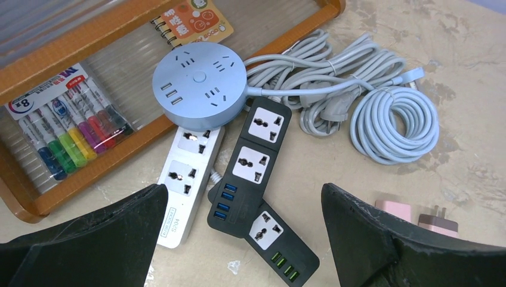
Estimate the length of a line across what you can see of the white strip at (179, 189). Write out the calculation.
Physical size ≈ 13.6 cm
Endpoints: (159, 244), (201, 132)
Apparent size = √((201 − 159)² + (244 − 132)²) = 120 px
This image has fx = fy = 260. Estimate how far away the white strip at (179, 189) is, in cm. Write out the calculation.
Distance from the camera = focal length × physical size / apparent size = 260 × 13.6 / 120 = 29.5 cm
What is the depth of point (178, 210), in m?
0.29
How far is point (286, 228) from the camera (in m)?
0.31
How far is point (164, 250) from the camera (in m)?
0.32
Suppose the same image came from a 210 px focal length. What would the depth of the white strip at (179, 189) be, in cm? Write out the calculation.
Distance from the camera = focal length × physical size / apparent size = 210 × 13.6 / 120 = 23.8 cm
